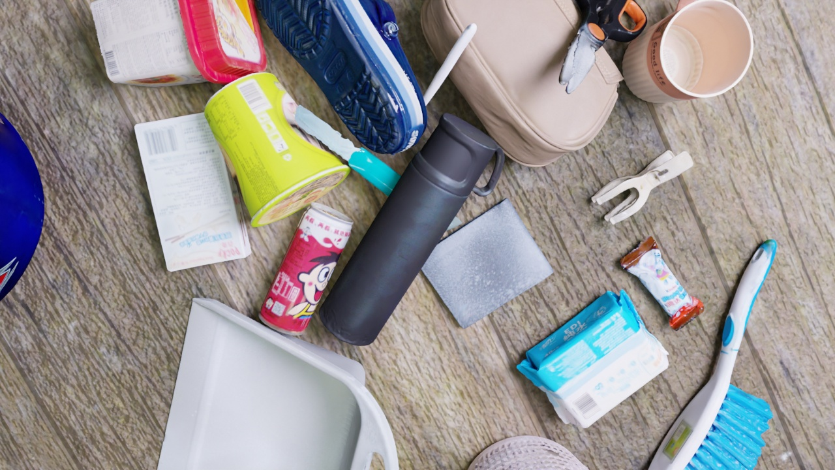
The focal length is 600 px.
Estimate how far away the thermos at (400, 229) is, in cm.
59.2
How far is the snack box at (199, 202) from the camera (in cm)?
63.1
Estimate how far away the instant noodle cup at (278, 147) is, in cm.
59.2
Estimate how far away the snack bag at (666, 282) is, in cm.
64.8
